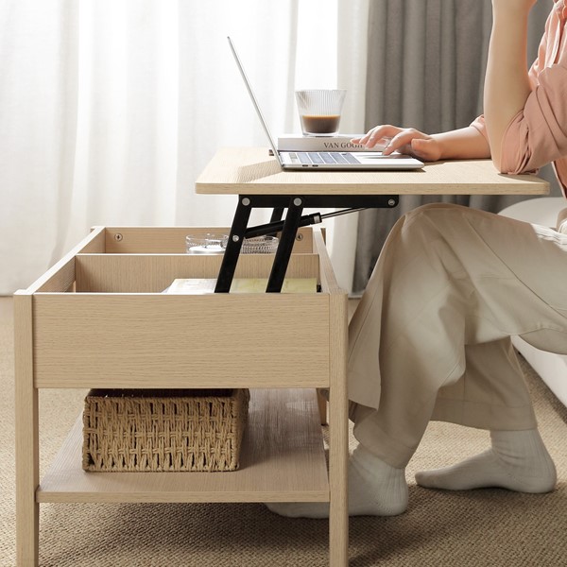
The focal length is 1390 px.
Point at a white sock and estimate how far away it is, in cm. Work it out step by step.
Location: (500, 466)
Opposite edges: (416, 480), (550, 457)
Size in pixels = √((550 − 416)² + (480 − 457)²) = 136 px
Actual size ≈ 23.2 cm
Distance = focal length × actual size ÷ size in pixels = 1390 × 23.2 ÷ 136 = 237.1 cm
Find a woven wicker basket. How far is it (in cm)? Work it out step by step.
Location: (163, 429)
Opposite edges: (84, 433), (245, 425)
Size in pixels = √((245 − 84)² + (433 − 425)²) = 161 px
Actual size ≈ 24.6 cm
Distance = focal length × actual size ÷ size in pixels = 1390 × 24.6 ÷ 161 = 212.4 cm
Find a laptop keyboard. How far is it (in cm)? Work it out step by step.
Location: (322, 158)
Opposite edges: (290, 157), (359, 162)
Size in pixels = √((359 − 290)² + (162 − 157)²) = 69 px
Actual size ≈ 11.0 cm
Distance = focal length × actual size ÷ size in pixels = 1390 × 11.0 ÷ 69 = 221.6 cm
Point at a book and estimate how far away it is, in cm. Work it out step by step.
Location: (239, 285)
Opposite edges: (163, 291), (315, 283)
Size in pixels = √((315 − 163)² + (291 − 283)²) = 152 px
Actual size ≈ 24.6 cm
Distance = focal length × actual size ÷ size in pixels = 1390 × 24.6 ÷ 152 = 225.0 cm
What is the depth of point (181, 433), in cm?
213.1
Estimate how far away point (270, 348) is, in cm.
203.0
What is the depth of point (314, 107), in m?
2.384
